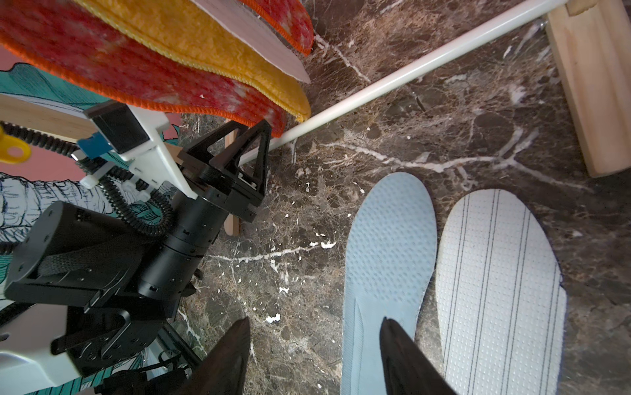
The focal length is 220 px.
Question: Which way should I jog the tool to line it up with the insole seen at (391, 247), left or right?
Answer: right

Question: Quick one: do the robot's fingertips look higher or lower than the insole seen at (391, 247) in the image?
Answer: lower

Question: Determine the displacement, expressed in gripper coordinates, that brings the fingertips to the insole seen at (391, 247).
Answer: right by 0.075 m / down by 0.044 m / forward by 0.111 m

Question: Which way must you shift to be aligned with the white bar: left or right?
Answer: right

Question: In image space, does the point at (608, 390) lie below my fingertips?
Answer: yes

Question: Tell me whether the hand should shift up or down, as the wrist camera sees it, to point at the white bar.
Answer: up

